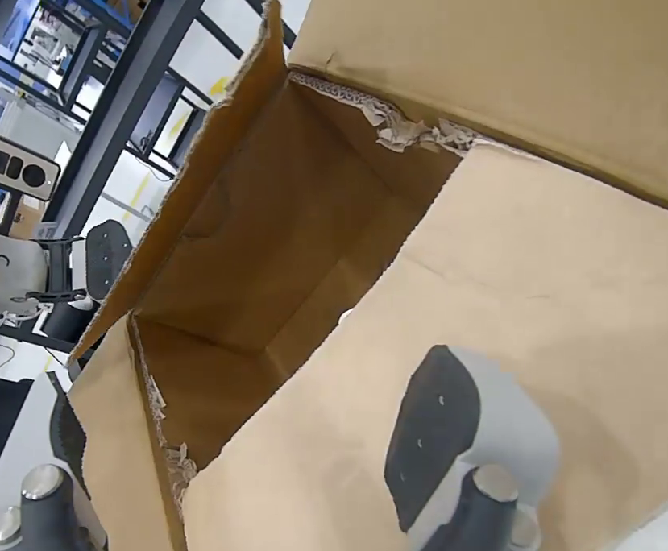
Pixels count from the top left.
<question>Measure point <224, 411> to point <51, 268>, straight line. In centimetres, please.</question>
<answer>16.8</answer>
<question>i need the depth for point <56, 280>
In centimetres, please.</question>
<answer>25.3</answer>
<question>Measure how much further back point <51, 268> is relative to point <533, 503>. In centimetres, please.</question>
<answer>17.9</answer>
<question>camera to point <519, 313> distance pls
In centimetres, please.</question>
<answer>12.7</answer>
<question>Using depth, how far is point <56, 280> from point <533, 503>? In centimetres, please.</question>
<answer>30.0</answer>
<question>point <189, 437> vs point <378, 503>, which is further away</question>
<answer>point <189, 437></answer>
